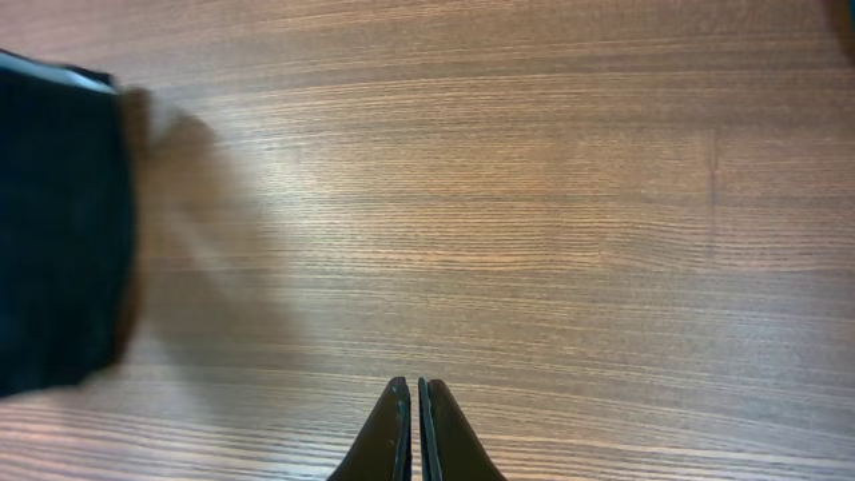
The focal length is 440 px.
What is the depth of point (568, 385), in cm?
30.4
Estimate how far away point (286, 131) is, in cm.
36.3
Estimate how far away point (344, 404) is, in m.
0.33
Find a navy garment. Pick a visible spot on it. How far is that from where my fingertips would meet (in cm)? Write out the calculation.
Where the fingertips would meet: pixel (422, 399), depth ≈ 9.5 cm
Navy garment: pixel (67, 199), depth ≈ 35.5 cm
Forward = object depth - fingertip depth = 35.5 - 9.5 = 26.0 cm
Right of the fingertips ≈ -29.4 cm
Down from the fingertips ≈ -6.8 cm
Straight-line distance = √(forward² + right² + down²) = √(26.0² + (-29.4)² + (-6.8)²) = 39.8 cm
